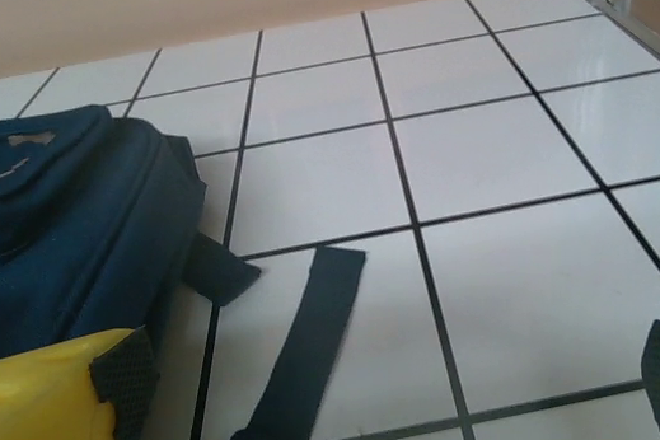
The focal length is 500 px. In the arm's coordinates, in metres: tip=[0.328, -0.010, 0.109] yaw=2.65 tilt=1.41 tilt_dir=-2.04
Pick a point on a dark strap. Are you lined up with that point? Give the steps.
Dark strap: at (305, 336)
Spot straight below the gripper: below the image
Gap right in the image ≈ -0.051 m
Gap up in the image ≈ 0.077 m
Image right, in the arm's axes = (cos(yaw), sin(yaw)) = (cos(2.65), sin(2.65)) = (-0.882, 0.472)
Image up, in the arm's axes = (-sin(yaw), cos(yaw)) = (-0.472, -0.882)
Move = gap right * image right + gap up * image up = -0.051 * (-0.882, 0.472) + 0.077 * (-0.472, -0.882) = (0.009, -0.092) m
Target = tip + move = (0.328, -0.010) + (0.009, -0.092) = (0.337, -0.102) m
Length of the move = sqrt(0.009^2 + (-0.092)^2) = 0.092 m
Lined up (within 0.02 m)? 0.092 >= 0.02, so no
